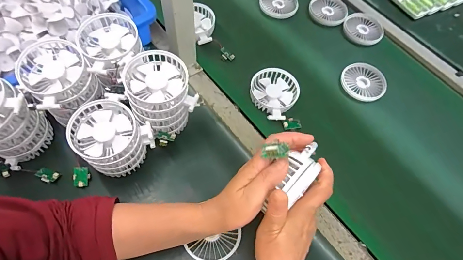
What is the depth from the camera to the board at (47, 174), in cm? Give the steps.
Edges: (35, 172), (58, 180)
Actual size across the line of sight ≈ 3.8 cm
Size in the image = √((58 - 35)² + (180 - 172)²) = 24 px
Focal length ≈ 280 px
Depth = focal length × actual size / size in the image = 280 × 3.8 / 24 = 44.3 cm
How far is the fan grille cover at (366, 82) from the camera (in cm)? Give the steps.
Edges: (340, 82), (387, 82)
Actual size across the line of sight ≈ 9.5 cm
Size in the image = 387 - 340 = 47 px
Depth = focal length × actual size / size in the image = 280 × 9.5 / 47 = 56.6 cm
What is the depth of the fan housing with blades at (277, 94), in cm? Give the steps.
Edges: (274, 67), (274, 120)
Actual size across the line of sight ≈ 10.1 cm
Size in the image = 120 - 67 = 53 px
Depth = focal length × actual size / size in the image = 280 × 10.1 / 53 = 53.4 cm
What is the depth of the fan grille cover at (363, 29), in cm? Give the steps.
Edges: (342, 29), (383, 29)
Actual size across the line of sight ≈ 9.4 cm
Size in the image = 383 - 342 = 41 px
Depth = focal length × actual size / size in the image = 280 × 9.4 / 41 = 64.2 cm
